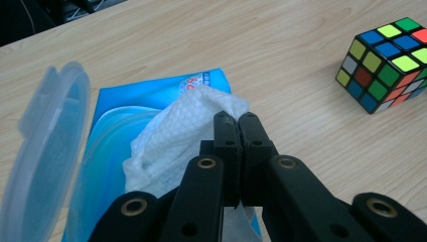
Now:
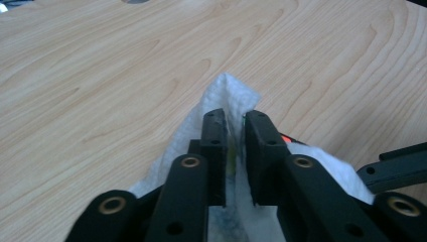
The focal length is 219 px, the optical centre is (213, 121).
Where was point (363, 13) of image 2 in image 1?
out of view
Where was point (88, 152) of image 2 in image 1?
[267, 49]
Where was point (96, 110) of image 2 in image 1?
[269, 29]
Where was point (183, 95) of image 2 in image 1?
[329, 27]
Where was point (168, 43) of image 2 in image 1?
out of view
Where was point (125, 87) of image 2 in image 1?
[287, 19]
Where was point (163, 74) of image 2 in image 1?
[314, 14]
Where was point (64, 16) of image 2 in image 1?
out of view
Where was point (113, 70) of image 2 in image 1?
[278, 9]
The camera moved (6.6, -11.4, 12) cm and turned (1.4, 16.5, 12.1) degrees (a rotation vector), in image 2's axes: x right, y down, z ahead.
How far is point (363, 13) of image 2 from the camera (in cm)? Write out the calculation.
Match in image 1: out of view, so can't triangulate
Depth: about 27.7 cm
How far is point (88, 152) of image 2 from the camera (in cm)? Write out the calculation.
Match in image 1: (267, 49)
Lens distortion: small
With the camera's turn undone = (267, 49) rotated by (-1.4, -16.5, -12.1) degrees = (188, 53)
Shift in x = 188 - 88 = 100 px
Pixels from centre = 188 - 213 = -25 px
Depth = (focal length * move right - pixels from centre * move ahead) / shift = (219 * 6.6 - (-25) * 12) / 100 = (1445.4 - (-300)) / 100 = 1745.4 / 100 = 17.5 cm
